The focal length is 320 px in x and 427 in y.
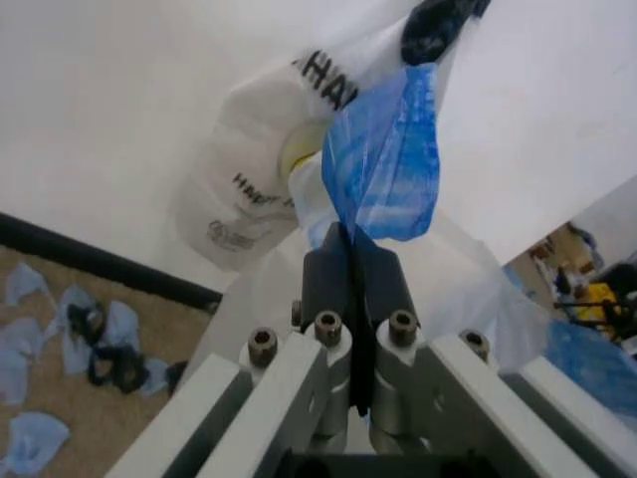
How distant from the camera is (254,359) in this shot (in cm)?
8.4

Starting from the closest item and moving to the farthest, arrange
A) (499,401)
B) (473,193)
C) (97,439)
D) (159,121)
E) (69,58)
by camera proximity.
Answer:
(499,401) < (69,58) < (159,121) < (97,439) < (473,193)

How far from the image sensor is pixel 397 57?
0.360 metres

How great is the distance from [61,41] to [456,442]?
42.8 cm

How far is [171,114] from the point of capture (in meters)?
0.391

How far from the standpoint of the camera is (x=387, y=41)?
35.0 cm

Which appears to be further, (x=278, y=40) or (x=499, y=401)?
(x=278, y=40)

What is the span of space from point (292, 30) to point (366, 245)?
290 mm

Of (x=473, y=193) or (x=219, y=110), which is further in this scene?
(x=473, y=193)

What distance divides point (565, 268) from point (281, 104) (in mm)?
4553

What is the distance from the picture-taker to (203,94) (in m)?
0.382

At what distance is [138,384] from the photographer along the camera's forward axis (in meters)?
0.518

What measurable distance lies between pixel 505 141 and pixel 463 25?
0.666ft

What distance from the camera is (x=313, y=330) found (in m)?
0.090

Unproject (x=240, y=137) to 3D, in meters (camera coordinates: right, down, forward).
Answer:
(-0.094, -0.093, 0.394)

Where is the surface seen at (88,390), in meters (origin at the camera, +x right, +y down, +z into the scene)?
(-0.340, 0.169, 0.473)

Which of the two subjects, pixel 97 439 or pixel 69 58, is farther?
pixel 97 439

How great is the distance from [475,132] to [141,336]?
1.950ft

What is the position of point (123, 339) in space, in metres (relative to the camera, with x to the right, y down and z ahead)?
(-0.316, 0.122, 0.523)

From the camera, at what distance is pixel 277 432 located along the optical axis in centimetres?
6.0

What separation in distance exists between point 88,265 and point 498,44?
64.7 centimetres

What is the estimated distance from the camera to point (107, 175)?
432mm

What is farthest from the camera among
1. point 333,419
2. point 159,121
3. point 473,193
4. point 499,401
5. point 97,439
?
point 473,193
